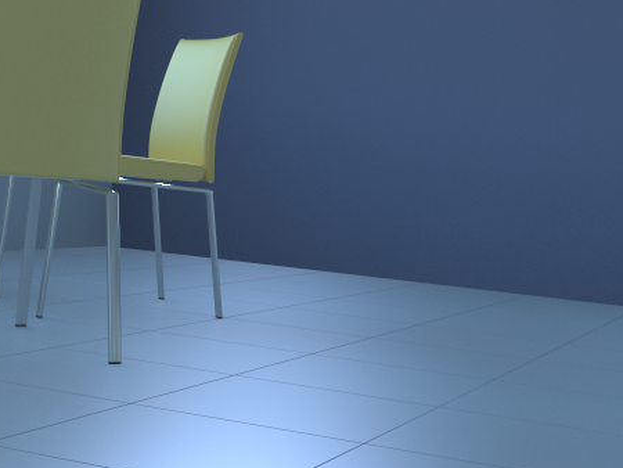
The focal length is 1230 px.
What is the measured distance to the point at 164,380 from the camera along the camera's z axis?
2140 millimetres

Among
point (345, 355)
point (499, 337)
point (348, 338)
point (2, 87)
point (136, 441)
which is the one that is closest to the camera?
point (136, 441)

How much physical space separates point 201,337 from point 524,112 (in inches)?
79.5

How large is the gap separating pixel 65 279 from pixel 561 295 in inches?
67.7

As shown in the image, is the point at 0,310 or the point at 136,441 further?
the point at 0,310

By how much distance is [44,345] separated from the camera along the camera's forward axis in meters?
2.41

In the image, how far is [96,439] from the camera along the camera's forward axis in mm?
1665

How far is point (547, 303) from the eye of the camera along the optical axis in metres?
4.06

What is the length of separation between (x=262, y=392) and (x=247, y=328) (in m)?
0.78

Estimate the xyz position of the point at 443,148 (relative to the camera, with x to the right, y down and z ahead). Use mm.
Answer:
(480, -309, 4436)

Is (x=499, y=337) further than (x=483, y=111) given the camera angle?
No

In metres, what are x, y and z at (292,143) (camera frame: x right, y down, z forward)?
(-0.07, -0.35, 4.67)

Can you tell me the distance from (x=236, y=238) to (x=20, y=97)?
2671 millimetres

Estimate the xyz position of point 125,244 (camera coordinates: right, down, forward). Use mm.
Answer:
(-751, 41, 4978)

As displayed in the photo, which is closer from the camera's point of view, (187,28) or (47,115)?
(47,115)

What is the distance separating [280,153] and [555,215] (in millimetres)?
1087

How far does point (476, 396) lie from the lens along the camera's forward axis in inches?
87.3

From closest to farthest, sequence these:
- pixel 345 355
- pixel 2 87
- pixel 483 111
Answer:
pixel 2 87 → pixel 345 355 → pixel 483 111

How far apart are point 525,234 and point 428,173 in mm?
420

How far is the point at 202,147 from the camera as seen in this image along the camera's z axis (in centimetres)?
296

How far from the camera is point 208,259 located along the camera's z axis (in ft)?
15.6

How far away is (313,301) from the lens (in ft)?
11.7

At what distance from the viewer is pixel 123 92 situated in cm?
226
